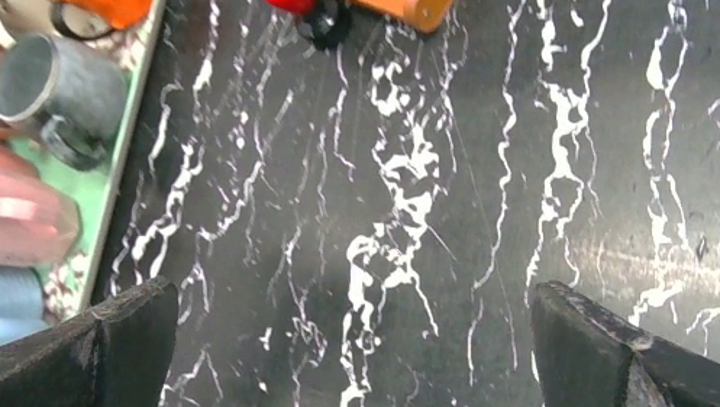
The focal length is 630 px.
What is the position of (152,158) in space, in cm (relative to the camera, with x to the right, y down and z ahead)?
(-18.4, -4.0, 56.8)

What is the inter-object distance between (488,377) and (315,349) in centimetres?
12.8

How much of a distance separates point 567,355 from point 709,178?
28.5cm

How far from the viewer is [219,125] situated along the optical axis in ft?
1.772

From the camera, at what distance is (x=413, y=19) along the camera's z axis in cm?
44.0

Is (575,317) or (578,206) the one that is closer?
(575,317)

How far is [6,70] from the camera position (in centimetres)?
54.6

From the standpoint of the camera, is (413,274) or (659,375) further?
(413,274)

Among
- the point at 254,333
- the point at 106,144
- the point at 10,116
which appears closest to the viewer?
the point at 254,333

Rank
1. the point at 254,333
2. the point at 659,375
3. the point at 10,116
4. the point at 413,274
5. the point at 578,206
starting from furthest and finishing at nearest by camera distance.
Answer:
the point at 10,116
the point at 254,333
the point at 413,274
the point at 578,206
the point at 659,375

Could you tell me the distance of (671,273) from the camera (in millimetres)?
349

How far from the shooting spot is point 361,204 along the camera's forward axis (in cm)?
45.6

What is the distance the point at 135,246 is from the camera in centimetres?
55.2

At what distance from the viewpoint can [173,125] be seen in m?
0.566

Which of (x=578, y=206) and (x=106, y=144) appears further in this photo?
(x=106, y=144)

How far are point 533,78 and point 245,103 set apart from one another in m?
0.241

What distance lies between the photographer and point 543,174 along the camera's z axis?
398mm

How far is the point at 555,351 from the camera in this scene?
12.8 cm

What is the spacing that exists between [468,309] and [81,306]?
0.350 metres

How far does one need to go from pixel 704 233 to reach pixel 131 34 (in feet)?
1.722

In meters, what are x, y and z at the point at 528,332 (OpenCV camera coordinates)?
(0.103, 0.079, 0.379)

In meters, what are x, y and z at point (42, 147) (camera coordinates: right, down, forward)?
(-0.315, -0.056, 0.635)

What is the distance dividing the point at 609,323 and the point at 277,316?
0.378 m
